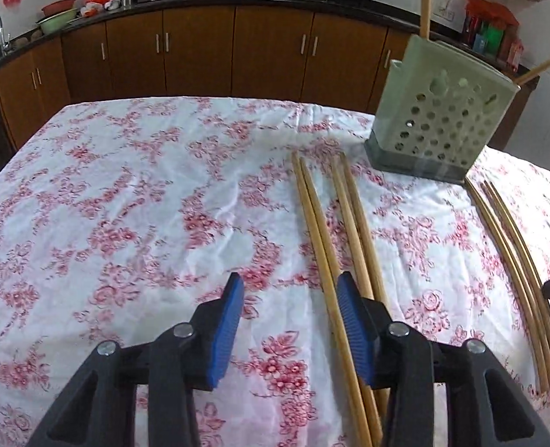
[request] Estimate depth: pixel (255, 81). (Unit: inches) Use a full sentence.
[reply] Measured from the camera, pixel (255, 81) is 50.1 in away.
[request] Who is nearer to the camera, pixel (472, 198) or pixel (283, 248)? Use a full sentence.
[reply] Looking at pixel (472, 198) and pixel (283, 248), the camera sits closer to pixel (283, 248).
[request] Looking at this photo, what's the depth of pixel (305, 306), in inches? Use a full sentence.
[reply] In camera coordinates, pixel (305, 306) has a depth of 6.2 in.
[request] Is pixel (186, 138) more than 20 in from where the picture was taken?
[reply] no
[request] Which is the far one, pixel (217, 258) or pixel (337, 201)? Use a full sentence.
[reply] As for pixel (217, 258) and pixel (337, 201), the farther away is pixel (337, 201).
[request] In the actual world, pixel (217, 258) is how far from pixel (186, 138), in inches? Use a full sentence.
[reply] The 3D distance between pixel (217, 258) and pixel (186, 138) comes to 6.3 in.
